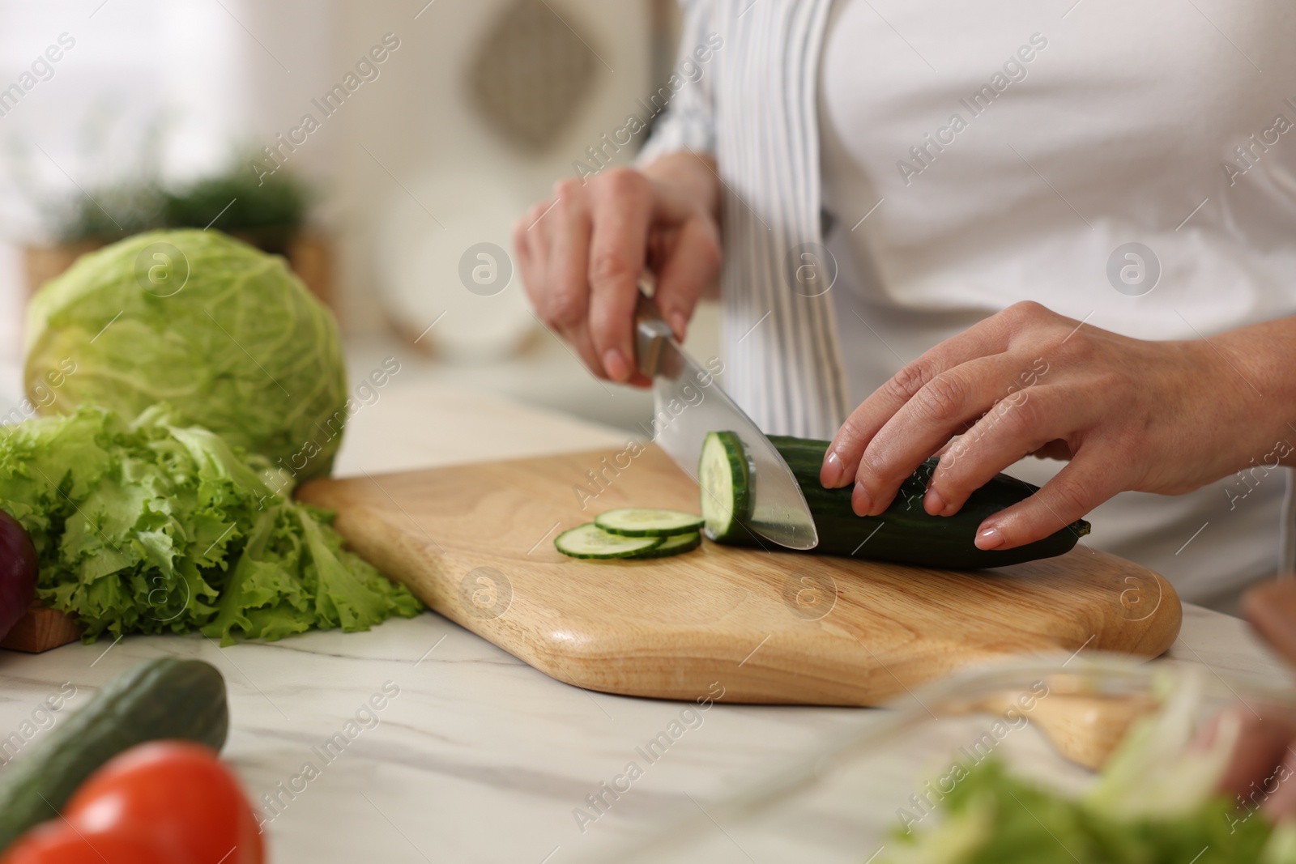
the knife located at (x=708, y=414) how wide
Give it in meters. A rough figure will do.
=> Roughly 0.04 meters.
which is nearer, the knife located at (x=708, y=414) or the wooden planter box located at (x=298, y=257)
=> The knife.
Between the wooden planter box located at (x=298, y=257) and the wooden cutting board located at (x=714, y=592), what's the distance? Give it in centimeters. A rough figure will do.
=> Roughly 93 centimeters.
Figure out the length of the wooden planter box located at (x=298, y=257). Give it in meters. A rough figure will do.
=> Roughly 0.28 meters.
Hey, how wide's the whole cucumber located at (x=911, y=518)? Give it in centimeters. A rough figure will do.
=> Roughly 5 centimeters.
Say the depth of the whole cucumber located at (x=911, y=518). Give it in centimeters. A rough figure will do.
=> Roughly 72 centimeters.
